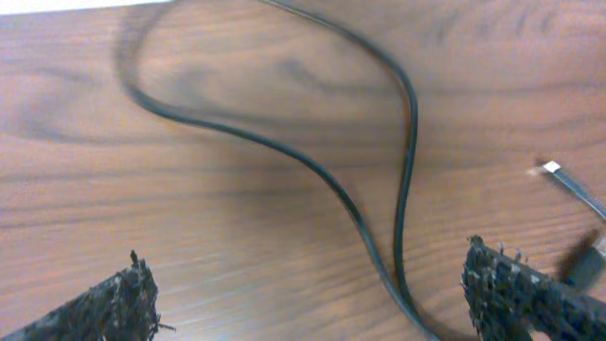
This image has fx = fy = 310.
(1) By what amount is the point at <559, 42> deeper than the point at <219, 168>? Answer in a sentence.
Solution: Along the optical axis, the point at <559, 42> lies beyond the point at <219, 168> by 3.8 cm.
(2) How far is the point at <420, 168> from where the picture was taken? Answer in a sentence.
Solution: The depth of the point at <420, 168> is 20.2 cm.
(3) Which one is farther, camera-wise: the point at <167, 280> or the point at <580, 154>? Answer in a sentence.
Solution: Given the point at <167, 280> and the point at <580, 154>, the farther one from the lens is the point at <580, 154>.
(4) Camera-to-point at <295, 217> range? Answer in a sentence.
Solution: From the viewpoint of this photo, the point at <295, 217> is 19.0 cm away.
